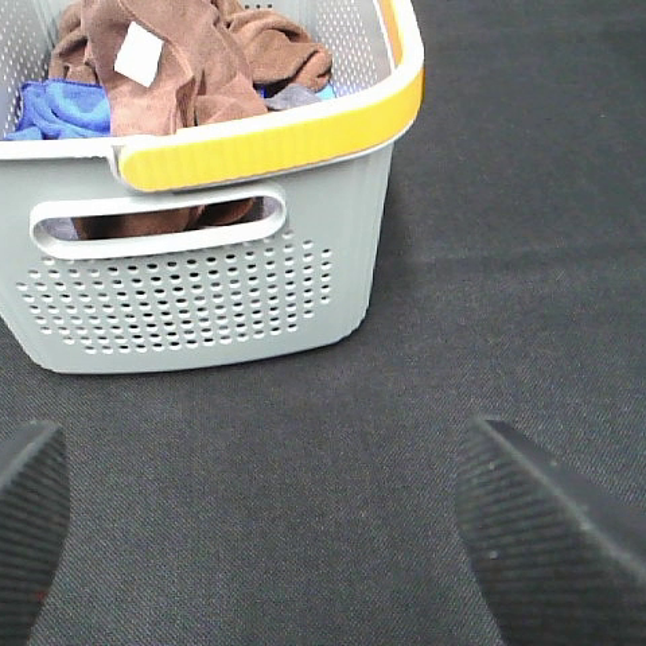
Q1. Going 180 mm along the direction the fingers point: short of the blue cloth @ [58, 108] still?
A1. yes

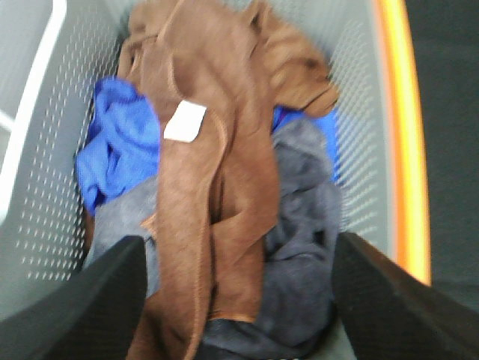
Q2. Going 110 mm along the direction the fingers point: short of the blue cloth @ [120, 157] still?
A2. yes

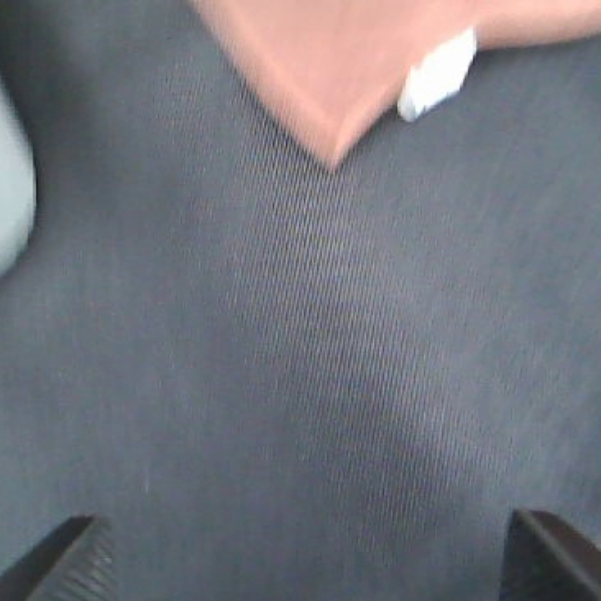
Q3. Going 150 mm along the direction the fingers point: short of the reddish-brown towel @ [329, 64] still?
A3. yes

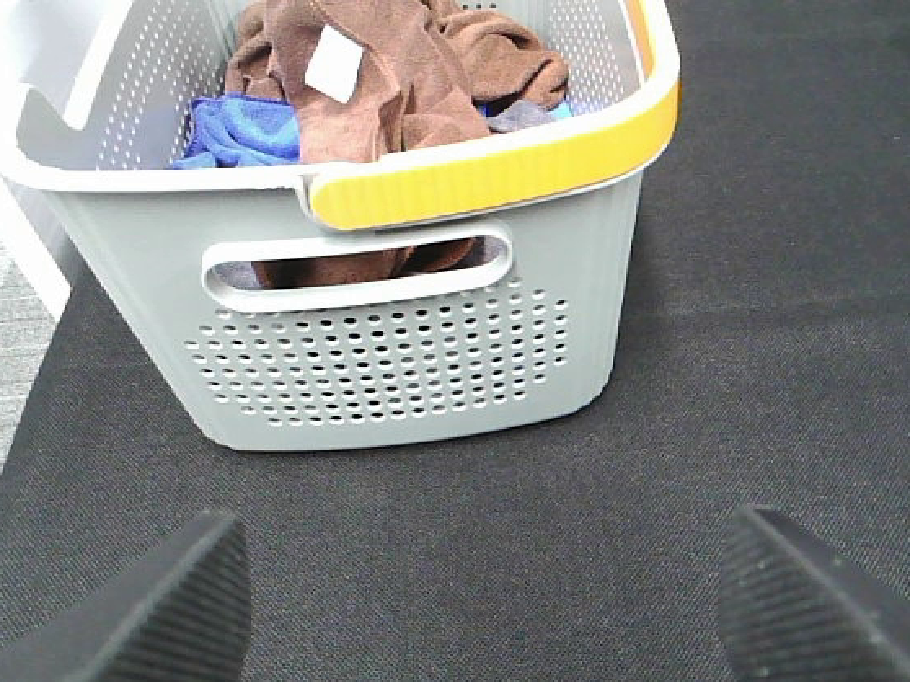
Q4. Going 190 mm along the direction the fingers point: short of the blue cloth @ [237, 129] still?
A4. yes

